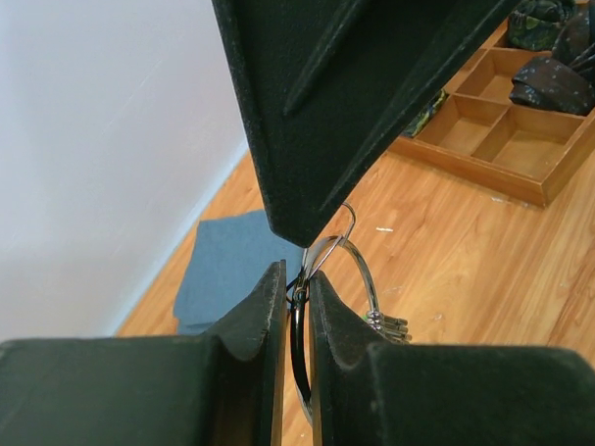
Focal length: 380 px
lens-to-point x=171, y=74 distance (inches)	28.2
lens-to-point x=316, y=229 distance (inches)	4.0
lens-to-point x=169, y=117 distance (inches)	29.0
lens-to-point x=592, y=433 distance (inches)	1.2
